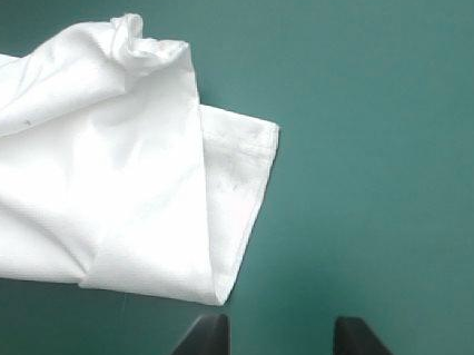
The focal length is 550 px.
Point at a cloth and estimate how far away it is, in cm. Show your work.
Pixel: (77, 165)
Endpoints: (76, 282), (107, 22)
Apparent size = √((107 - 76)² + (282 - 22)²) = 262 px
Actual size ≈ 14.8 cm
Distance = focal length × actual size / apparent size = 550 × 14.8 / 262 = 31.1 cm
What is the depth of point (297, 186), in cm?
33.4
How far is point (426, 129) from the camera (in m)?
0.332
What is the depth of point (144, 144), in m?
0.316
